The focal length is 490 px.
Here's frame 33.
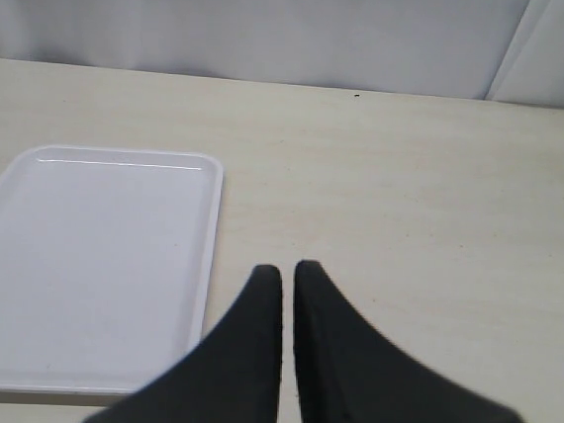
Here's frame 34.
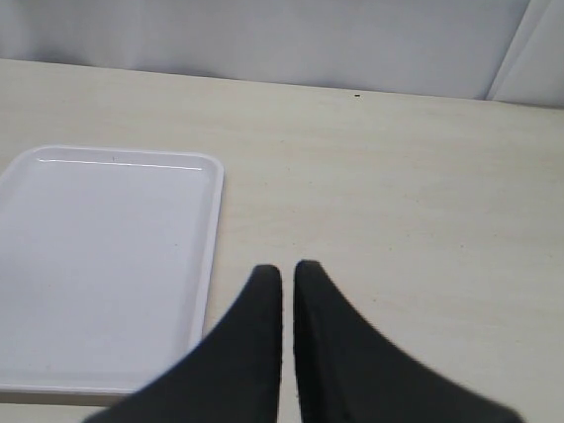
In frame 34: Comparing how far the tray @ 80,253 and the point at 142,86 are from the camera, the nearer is the tray @ 80,253.
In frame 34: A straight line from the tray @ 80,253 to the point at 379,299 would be 23.3 centimeters long.
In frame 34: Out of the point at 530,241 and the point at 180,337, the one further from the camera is the point at 530,241.
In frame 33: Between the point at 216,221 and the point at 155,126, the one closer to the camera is the point at 216,221.
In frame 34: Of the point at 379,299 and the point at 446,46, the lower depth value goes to the point at 379,299.
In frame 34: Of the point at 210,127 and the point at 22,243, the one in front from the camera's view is the point at 22,243.
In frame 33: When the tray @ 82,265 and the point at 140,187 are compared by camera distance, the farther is the point at 140,187.
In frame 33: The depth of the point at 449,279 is 39.4 centimeters.
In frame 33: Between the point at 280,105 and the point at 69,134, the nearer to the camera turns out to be the point at 69,134.
